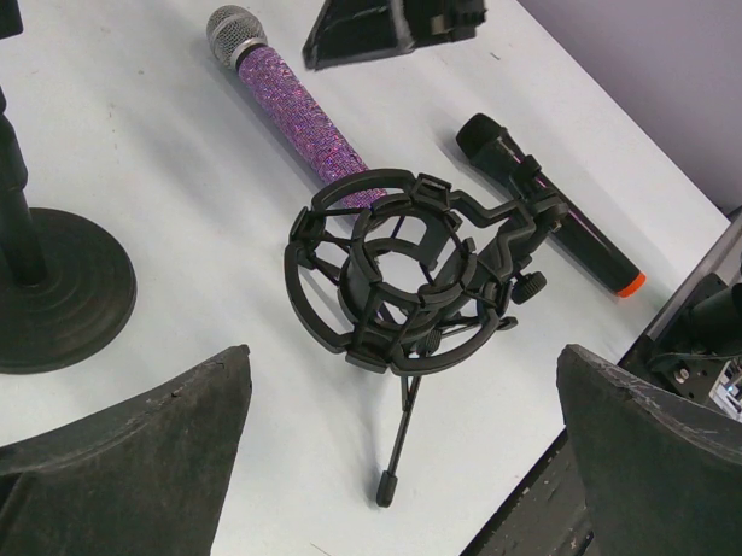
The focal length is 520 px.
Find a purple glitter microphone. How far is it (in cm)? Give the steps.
Location: (237, 36)
Endpoints: (264, 110), (300, 83)
Size in pixels = sqrt((300 - 264)^2 + (110 - 83)^2) = 45 px
True size ≈ 3.9 cm
Distance = focal length * true size / size in pixels = 520 * 3.9 / 45 = 45.1 cm
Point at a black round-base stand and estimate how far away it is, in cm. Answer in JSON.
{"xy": [12, 328], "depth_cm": 29.3}
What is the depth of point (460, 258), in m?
0.219
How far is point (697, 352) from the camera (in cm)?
52.6
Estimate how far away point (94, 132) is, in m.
0.391
